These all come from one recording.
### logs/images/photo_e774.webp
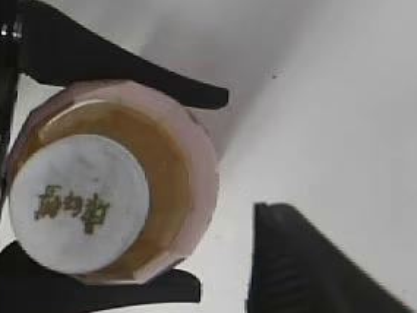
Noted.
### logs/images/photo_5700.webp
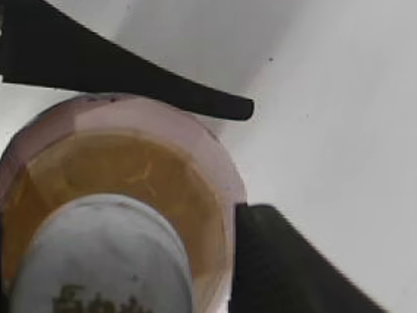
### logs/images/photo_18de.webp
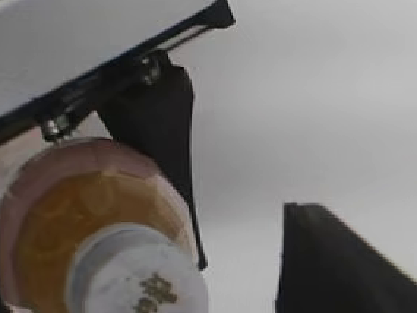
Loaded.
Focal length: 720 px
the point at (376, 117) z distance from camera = 41.7 cm
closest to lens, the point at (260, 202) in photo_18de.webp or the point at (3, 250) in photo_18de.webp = The point at (3, 250) in photo_18de.webp
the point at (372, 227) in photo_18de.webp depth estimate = 42.1 cm
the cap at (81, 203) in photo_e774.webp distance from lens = 15.9 cm
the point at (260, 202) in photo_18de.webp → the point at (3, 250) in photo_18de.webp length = 21.5 cm
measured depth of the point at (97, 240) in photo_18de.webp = 17.5 cm
